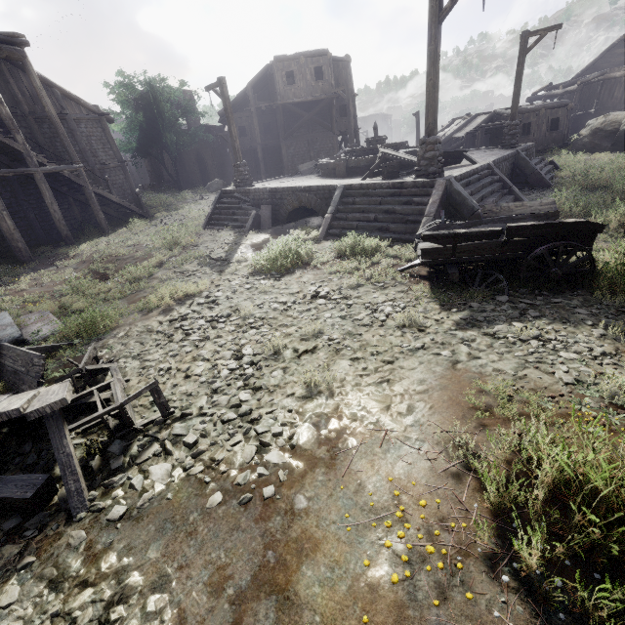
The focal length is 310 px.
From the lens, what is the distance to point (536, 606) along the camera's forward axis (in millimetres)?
2139

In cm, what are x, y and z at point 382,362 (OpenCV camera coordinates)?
(104, 75, 466)

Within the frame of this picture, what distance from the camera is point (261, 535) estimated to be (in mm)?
2771

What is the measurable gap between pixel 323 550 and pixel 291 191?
12863mm

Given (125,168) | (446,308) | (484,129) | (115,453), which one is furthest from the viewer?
(484,129)

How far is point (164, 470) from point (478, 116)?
35.8 metres

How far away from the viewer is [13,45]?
14914 millimetres

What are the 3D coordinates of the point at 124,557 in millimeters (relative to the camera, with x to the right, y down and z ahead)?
(-1664, 2165, 2766)

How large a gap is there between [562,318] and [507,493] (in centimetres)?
373

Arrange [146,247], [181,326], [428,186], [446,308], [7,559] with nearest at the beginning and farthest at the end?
[7,559] → [446,308] → [181,326] → [428,186] → [146,247]

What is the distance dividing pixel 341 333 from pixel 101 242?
15.3 m

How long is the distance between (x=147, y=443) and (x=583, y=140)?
31446 millimetres

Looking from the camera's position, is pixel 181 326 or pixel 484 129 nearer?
pixel 181 326

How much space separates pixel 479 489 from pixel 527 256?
4.98 metres

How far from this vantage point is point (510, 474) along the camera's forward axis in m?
2.96

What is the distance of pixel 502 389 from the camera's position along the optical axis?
3.88 m

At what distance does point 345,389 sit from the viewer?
427 cm

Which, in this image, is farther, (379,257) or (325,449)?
(379,257)

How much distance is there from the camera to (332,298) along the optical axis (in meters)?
6.72

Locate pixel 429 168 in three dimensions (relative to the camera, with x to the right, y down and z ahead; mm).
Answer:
(3685, -4548, 9867)

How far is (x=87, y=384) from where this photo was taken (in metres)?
4.83

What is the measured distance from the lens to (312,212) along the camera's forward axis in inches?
607

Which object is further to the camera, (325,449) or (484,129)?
(484,129)
